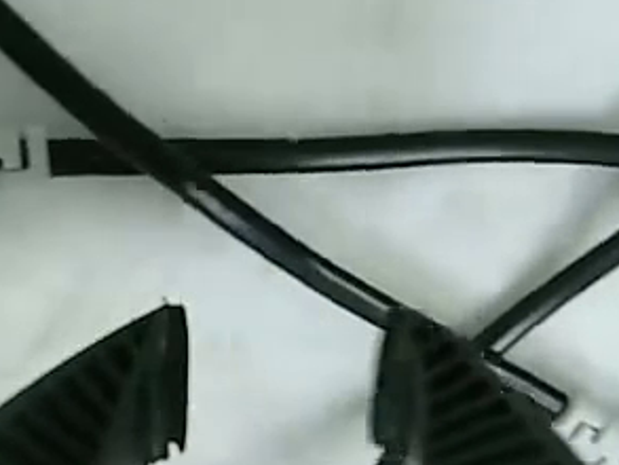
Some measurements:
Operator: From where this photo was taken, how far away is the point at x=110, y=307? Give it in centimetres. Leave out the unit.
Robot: 15.0
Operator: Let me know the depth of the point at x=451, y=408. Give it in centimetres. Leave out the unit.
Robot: 11.2
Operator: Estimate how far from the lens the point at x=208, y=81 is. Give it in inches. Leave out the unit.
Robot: 5.8
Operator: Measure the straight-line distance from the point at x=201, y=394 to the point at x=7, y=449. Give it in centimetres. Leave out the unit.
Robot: 5.8
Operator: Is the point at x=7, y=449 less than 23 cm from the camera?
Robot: yep
